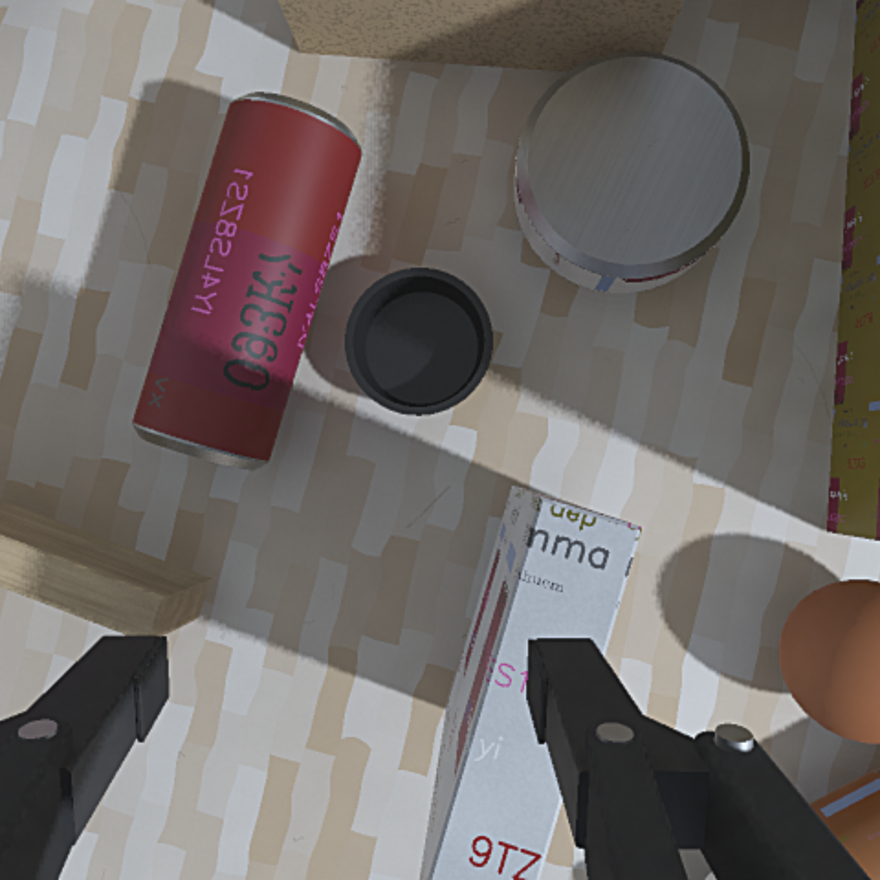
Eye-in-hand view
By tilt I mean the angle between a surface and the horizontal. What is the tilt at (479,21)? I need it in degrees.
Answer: 90 deg
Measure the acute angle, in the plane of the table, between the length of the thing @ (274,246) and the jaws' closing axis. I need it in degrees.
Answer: 74 deg
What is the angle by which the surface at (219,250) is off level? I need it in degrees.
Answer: 13 deg
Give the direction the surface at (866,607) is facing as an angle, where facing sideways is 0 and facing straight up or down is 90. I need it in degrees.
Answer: 38 deg
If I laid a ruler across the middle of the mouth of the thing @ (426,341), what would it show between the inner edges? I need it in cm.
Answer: 5.1 centimetres
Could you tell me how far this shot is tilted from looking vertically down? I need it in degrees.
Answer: 4 deg
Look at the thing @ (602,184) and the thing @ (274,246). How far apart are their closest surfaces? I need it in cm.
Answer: 5.9 centimetres
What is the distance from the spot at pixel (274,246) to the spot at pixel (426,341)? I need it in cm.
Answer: 7.5 centimetres
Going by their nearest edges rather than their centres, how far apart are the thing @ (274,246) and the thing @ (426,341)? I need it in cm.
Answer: 1.3 centimetres
